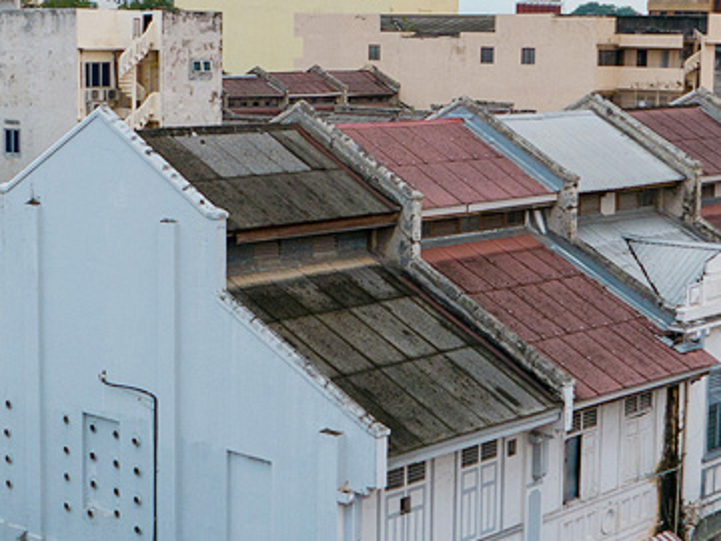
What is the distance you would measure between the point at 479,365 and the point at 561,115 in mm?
12657

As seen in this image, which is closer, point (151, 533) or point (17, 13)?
point (151, 533)

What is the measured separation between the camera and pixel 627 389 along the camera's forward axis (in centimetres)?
3204

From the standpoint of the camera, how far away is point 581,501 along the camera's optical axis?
32.8 metres

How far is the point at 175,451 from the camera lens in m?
30.4

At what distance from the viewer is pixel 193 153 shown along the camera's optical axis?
104 ft

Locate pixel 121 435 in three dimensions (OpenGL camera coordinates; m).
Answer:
(-4.08, -2.82, -31.40)

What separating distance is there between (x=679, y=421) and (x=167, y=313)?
10.4 metres

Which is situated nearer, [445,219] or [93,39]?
[445,219]

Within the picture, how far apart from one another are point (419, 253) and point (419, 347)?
3156mm

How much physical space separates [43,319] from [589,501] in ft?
33.7

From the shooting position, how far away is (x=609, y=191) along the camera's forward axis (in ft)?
131

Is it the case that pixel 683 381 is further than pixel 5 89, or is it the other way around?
pixel 5 89

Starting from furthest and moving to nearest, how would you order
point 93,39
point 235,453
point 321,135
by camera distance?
point 93,39 > point 321,135 > point 235,453

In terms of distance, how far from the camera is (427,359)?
1200 inches

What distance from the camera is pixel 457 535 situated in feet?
98.9

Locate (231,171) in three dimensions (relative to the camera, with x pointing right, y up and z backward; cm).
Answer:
(-223, 171, -3177)

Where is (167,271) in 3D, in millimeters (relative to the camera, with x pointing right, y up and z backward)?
(-3157, -17, -30066)

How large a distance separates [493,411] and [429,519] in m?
2.01

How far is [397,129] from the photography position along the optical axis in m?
37.4

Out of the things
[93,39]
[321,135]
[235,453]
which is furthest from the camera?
[93,39]

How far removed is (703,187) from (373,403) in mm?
17672

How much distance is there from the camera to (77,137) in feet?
103
